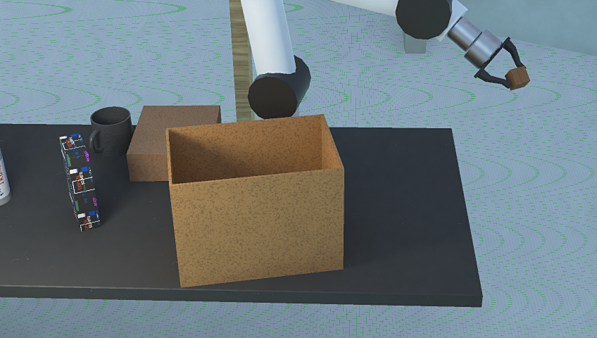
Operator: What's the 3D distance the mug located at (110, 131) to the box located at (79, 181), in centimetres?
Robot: Approx. 28 centimetres
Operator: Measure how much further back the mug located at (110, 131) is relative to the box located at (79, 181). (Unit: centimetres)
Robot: Approx. 26 centimetres
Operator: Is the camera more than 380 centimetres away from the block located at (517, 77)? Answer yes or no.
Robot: No
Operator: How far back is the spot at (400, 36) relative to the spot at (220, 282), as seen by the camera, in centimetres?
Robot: Approx. 262 centimetres
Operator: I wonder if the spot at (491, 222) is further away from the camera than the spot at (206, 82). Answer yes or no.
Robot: No
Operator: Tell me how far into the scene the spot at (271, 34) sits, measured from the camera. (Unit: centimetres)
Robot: Approx. 179 centimetres
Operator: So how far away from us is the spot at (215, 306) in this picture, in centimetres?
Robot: Approx. 263 centimetres
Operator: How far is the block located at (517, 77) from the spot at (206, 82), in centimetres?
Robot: Approx. 231 centimetres
